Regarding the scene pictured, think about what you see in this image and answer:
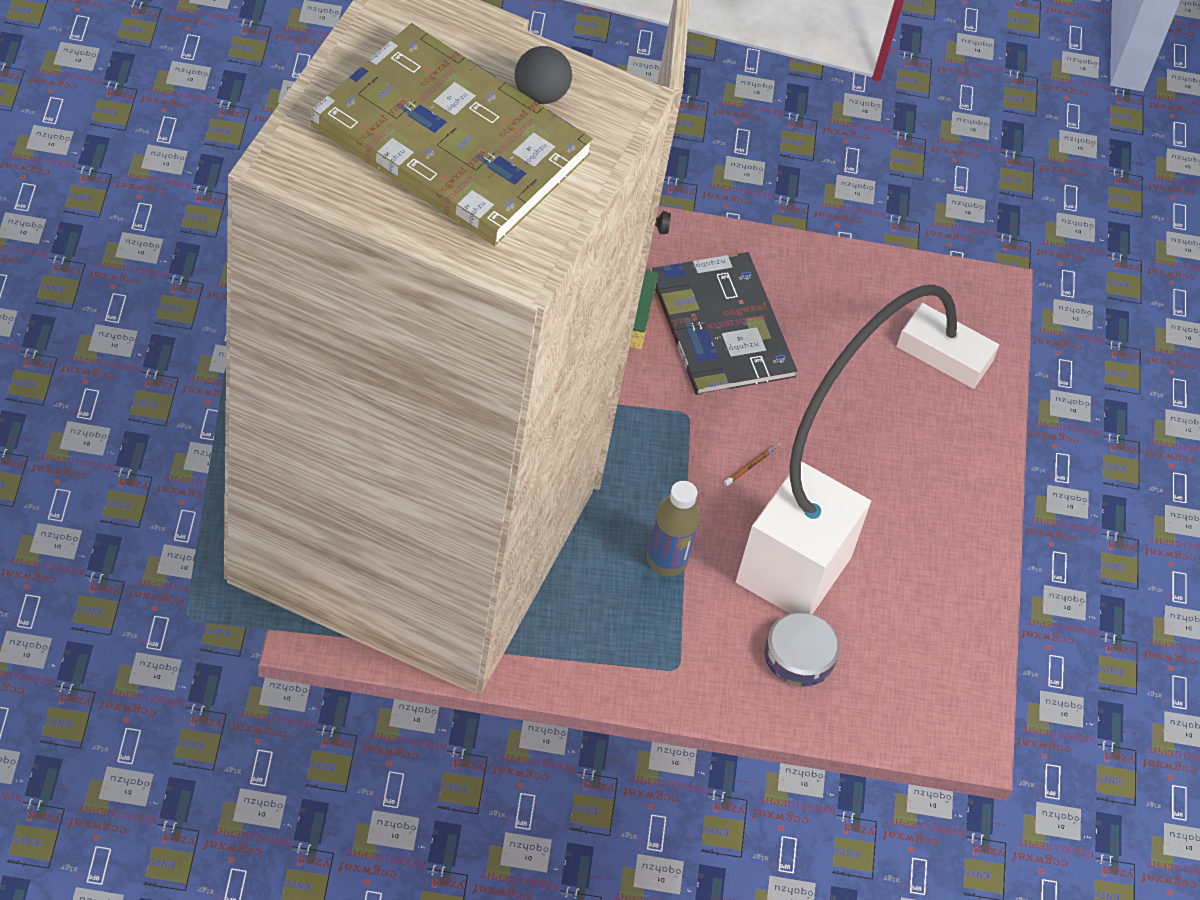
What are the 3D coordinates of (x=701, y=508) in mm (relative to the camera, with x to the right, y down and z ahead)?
(123, 71, 3366)

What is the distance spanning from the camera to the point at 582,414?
305.2 centimetres

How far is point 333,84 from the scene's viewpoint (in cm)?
272.5

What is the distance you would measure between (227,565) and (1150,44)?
7.820 feet

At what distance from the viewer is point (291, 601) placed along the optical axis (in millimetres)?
3199

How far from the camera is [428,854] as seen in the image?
4.00m

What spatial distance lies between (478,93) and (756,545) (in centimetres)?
75.6

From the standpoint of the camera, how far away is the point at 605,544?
331.9cm

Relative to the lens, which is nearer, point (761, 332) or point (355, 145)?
point (355, 145)

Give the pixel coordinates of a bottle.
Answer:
[674,530]

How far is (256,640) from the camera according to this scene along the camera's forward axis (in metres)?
4.16

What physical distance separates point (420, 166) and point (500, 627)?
667mm

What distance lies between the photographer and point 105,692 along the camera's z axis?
408.4 cm

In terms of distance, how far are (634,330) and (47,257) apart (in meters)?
1.43

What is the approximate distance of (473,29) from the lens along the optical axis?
2.79 meters

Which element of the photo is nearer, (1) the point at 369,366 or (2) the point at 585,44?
(1) the point at 369,366

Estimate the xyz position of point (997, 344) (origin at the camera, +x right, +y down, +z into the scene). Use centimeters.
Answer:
(50.2, -13.3, 351.5)

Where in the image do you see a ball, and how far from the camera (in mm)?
[543, 74], 2698 mm

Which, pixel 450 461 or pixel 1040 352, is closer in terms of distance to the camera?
pixel 450 461
